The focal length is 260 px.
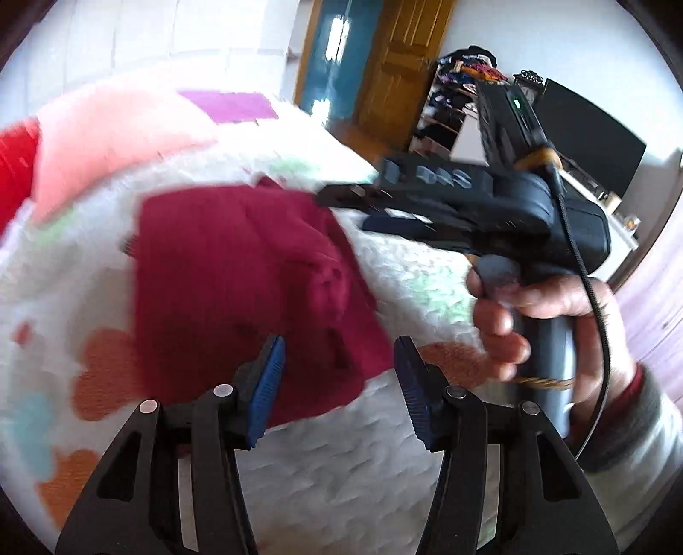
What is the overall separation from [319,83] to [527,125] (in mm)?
3142

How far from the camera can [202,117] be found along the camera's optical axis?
0.374 m

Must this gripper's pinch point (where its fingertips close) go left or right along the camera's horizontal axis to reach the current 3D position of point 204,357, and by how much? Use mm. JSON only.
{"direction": "left", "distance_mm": 82}

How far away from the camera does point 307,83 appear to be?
2277 millimetres

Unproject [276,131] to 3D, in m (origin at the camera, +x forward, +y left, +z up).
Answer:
(0.516, 0.138, 0.336)

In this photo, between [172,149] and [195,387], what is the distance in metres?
0.431

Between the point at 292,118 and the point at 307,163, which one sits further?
the point at 292,118

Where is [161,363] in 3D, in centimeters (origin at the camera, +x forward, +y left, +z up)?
(13.4, 11.3, -5.3)

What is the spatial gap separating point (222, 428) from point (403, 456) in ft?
0.503

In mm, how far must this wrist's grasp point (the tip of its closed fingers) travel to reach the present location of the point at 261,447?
87

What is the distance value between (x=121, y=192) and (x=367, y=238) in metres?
0.365

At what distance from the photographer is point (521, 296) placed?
9.7cm

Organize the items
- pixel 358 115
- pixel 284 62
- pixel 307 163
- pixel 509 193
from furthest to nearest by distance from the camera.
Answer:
1. pixel 358 115
2. pixel 284 62
3. pixel 307 163
4. pixel 509 193

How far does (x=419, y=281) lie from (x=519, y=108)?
214 millimetres

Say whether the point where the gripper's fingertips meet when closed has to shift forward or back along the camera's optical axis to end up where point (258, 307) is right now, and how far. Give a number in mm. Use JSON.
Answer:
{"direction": "forward", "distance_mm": 39}

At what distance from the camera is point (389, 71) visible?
206.4 cm

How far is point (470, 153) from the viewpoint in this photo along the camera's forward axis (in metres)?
1.330

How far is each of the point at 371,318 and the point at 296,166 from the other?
0.295 meters

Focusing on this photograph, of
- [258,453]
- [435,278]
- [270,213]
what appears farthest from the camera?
[435,278]

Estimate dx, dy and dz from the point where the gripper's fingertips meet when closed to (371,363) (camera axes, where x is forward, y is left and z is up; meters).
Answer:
(0.062, -0.025, -0.029)

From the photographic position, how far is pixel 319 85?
2.377 meters

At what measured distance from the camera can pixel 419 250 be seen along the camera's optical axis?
1.069 ft

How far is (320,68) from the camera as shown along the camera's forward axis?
2.213 m

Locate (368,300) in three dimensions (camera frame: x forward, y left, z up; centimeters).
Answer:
(24.5, -2.9, -1.9)

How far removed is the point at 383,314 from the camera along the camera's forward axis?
24.3 centimetres

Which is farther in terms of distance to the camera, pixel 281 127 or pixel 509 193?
pixel 281 127

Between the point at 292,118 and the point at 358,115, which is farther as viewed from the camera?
the point at 358,115
